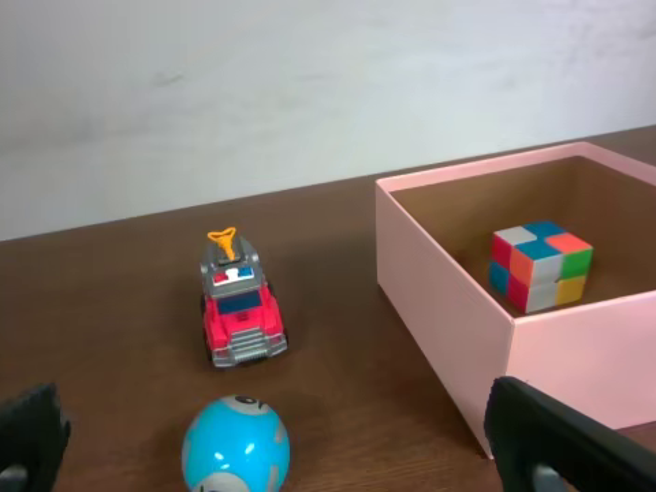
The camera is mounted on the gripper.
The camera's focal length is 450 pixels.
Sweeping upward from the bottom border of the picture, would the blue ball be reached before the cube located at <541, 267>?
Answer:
Yes.
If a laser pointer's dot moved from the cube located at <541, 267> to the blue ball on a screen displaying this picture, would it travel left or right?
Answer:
Left.
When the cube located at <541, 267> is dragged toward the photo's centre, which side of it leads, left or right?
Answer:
Left.
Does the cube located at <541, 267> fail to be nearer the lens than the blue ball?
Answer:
Yes.
